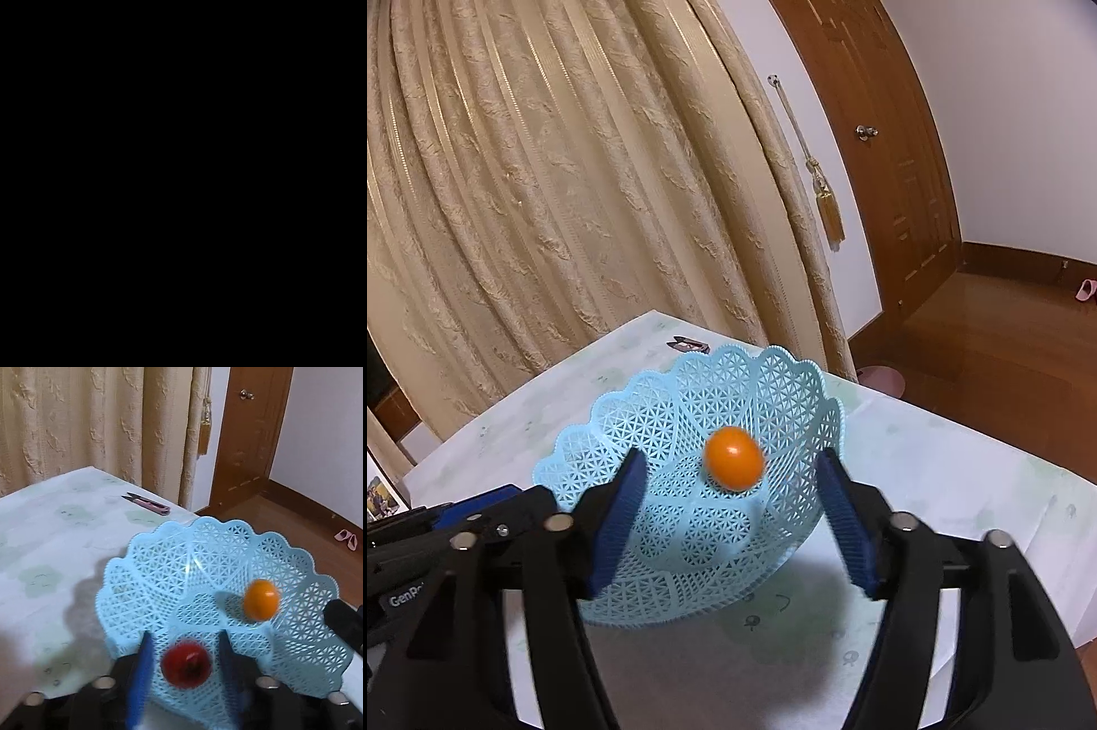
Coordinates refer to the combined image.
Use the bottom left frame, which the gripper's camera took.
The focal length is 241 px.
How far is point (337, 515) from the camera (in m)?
1.934
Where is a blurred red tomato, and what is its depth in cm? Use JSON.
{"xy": [186, 666], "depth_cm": 11.4}
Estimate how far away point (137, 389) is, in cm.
59.1
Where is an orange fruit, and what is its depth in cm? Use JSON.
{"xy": [261, 599], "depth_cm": 21.2}
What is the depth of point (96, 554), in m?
0.283
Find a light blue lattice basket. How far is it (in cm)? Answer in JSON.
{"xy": [149, 568], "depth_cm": 23.1}
